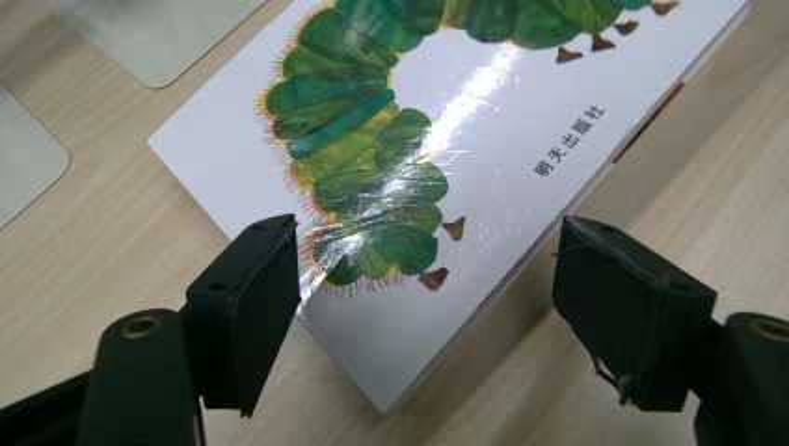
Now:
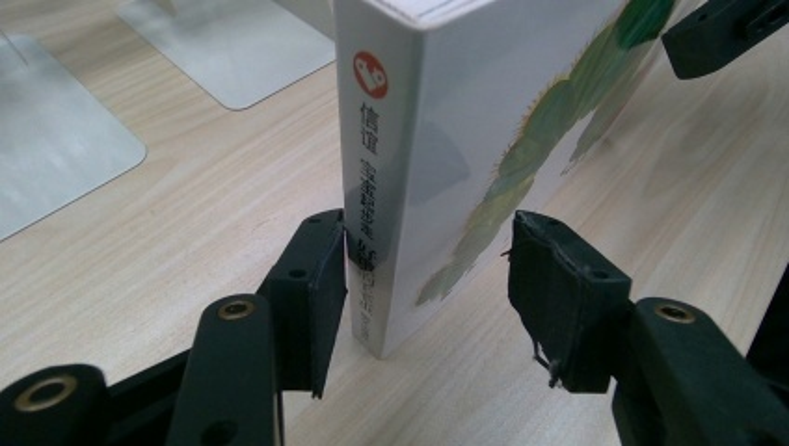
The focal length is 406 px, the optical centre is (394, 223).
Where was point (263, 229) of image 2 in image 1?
[181, 228]
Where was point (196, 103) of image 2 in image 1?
[120, 90]
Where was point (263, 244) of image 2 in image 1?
[181, 246]
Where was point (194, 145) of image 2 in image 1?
[116, 141]
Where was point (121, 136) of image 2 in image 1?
[48, 146]
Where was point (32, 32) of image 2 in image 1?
out of view
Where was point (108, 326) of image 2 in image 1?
[26, 365]
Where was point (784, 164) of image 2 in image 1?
out of view
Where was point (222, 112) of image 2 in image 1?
[145, 95]
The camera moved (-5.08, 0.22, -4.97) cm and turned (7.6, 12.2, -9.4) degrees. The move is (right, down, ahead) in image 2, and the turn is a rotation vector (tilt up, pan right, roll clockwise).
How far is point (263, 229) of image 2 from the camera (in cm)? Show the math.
Match in image 1: (181, 228)
Lens distortion: small
With the camera's turn undone = (181, 228) rotated by (-7.6, -12.2, 9.4) degrees = (51, 239)
Shift in x = 51 - 263 = -212 px
Pixels from centre = 51 - 394 = -343 px
Depth = (focal length × move right - pixels from centre × move ahead) / shift = (406 × (-5.08) - (-343) × (-4.97)) / (-212) = (-2062.48 - 1704.71) / (-212) = -3767.19 / (-212) = 17.8 cm
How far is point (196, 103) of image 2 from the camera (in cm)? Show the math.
Match in image 1: (120, 90)
Lens distortion: small
With the camera's turn undone = (120, 90) rotated by (-7.6, -12.2, 9.4) degrees = (16, 73)
Shift in x = 16 - 196 = -180 px
Pixels from centre = 16 - 394 = -378 px
Depth = (focal length × move right - pixels from centre × move ahead) / shift = (406 × (-5.08) - (-378) × (-4.97)) / (-180) = (-2062.48 - 1878.66) / (-180) = -3941.14 / (-180) = 21.9 cm
